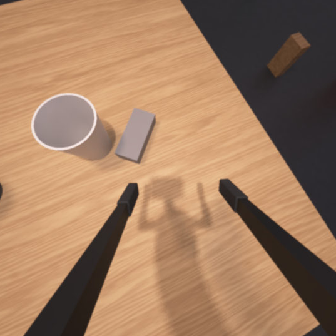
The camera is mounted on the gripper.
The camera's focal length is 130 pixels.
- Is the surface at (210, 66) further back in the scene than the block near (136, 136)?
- Yes
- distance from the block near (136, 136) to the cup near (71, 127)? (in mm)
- 117 mm
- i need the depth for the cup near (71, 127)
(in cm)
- 24.7 cm
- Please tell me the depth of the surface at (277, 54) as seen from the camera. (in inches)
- 43.4 in
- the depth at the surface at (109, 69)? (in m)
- 0.329 m
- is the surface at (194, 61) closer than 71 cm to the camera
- Yes
